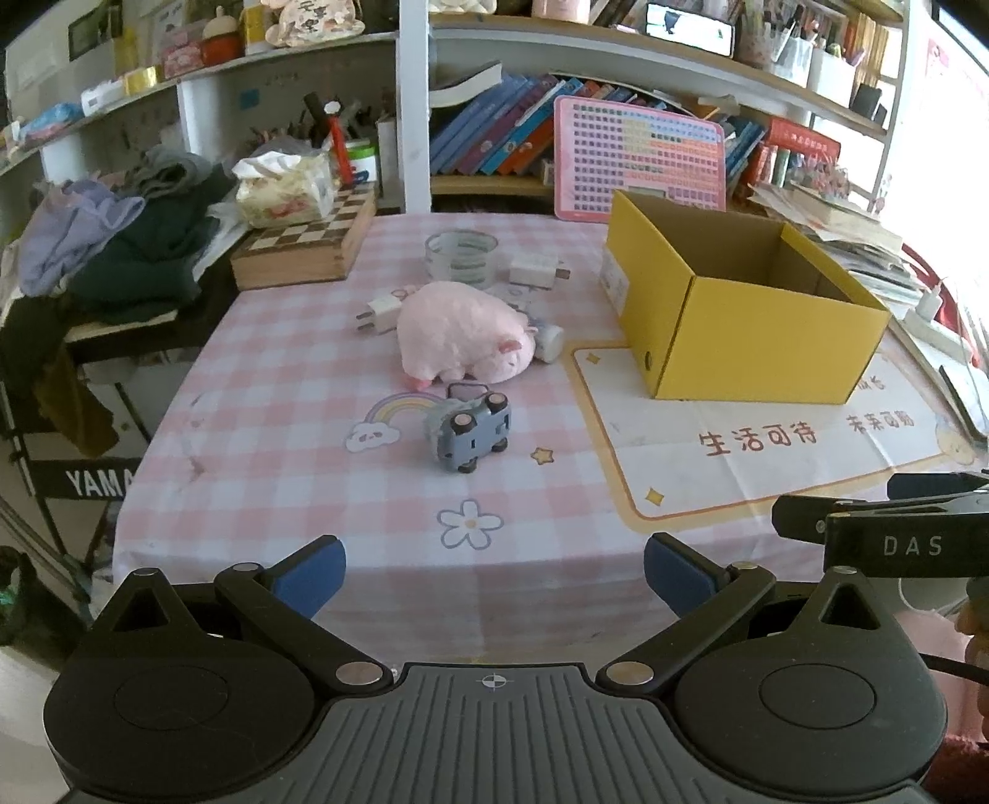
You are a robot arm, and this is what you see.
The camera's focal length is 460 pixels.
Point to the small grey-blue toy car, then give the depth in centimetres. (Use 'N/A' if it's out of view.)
column 471, row 430, 29.6 cm

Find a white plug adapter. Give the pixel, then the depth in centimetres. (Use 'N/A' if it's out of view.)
column 381, row 309, 41.2 cm

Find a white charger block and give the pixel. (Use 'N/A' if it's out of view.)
column 536, row 272

